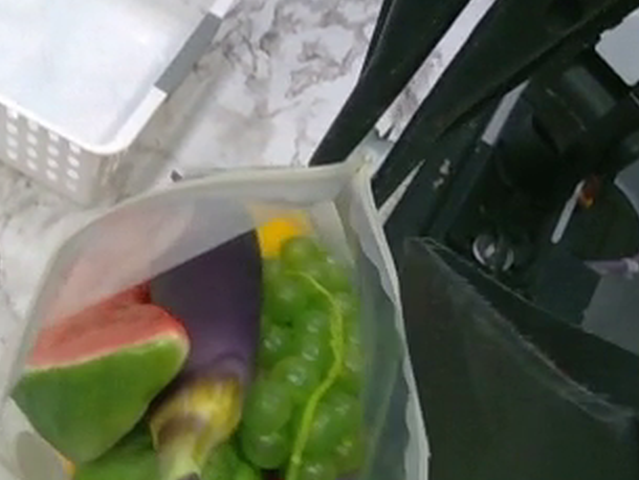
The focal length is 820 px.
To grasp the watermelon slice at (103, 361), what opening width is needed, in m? Approximately 0.042 m.
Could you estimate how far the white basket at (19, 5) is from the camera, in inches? The white basket at (19, 5) sits about 25.0 in away.
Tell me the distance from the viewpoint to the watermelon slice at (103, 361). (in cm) 25.2 cm from the camera.
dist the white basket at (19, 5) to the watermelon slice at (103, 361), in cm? About 43.9 cm.
